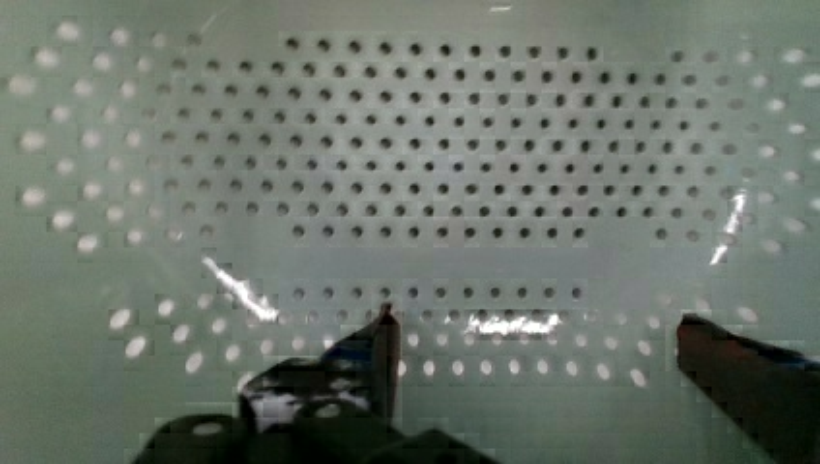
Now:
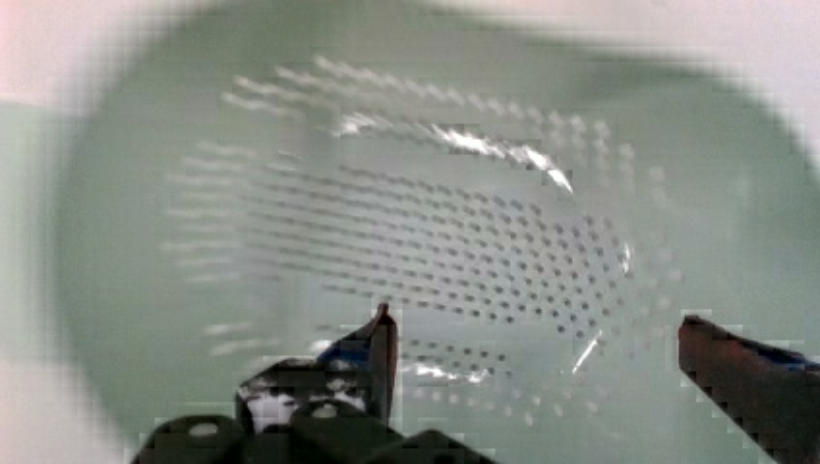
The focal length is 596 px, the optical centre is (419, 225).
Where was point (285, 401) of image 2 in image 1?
on the gripper
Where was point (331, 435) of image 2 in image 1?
on the gripper
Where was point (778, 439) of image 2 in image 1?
on the gripper
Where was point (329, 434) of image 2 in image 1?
on the gripper
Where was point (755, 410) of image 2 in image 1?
on the gripper
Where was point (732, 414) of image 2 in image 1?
on the gripper
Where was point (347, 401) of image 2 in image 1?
on the gripper
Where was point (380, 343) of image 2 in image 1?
on the gripper
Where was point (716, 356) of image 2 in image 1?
on the gripper
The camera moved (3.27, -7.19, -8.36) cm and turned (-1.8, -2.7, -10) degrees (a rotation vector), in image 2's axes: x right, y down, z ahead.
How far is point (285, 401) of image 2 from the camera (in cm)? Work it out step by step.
Match in image 1: it moves with the camera, so can't triangulate
Estimated depth ~ 10.7 cm
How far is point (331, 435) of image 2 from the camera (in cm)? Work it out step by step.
Match in image 1: it moves with the camera, so can't triangulate
Estimated depth ~ 9.6 cm
